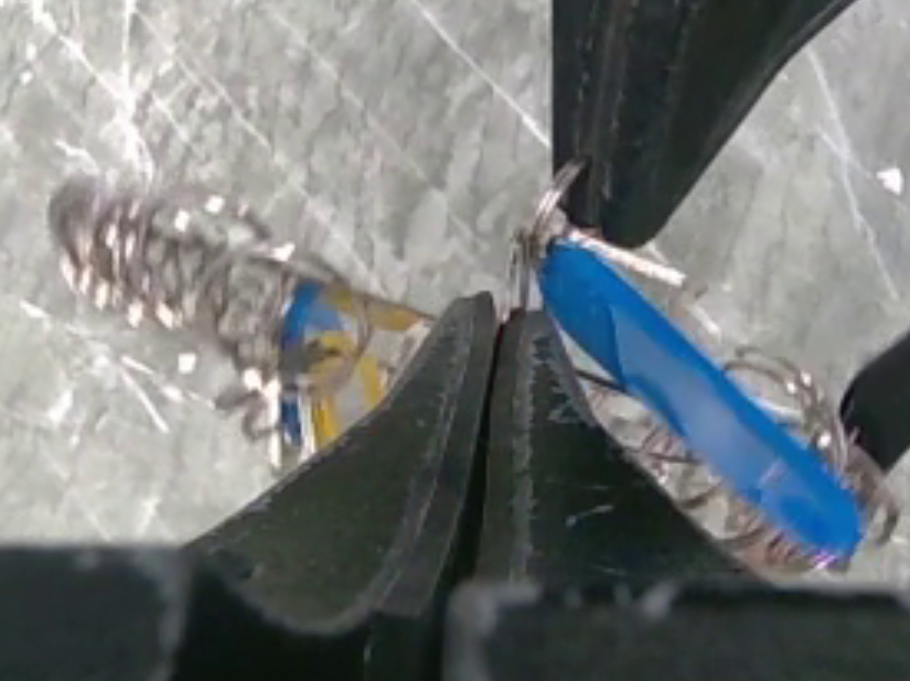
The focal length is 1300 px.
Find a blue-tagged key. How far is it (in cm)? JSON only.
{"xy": [597, 305], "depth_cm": 15.3}
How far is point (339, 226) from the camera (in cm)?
43.9
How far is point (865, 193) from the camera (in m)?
0.442
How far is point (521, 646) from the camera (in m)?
0.032
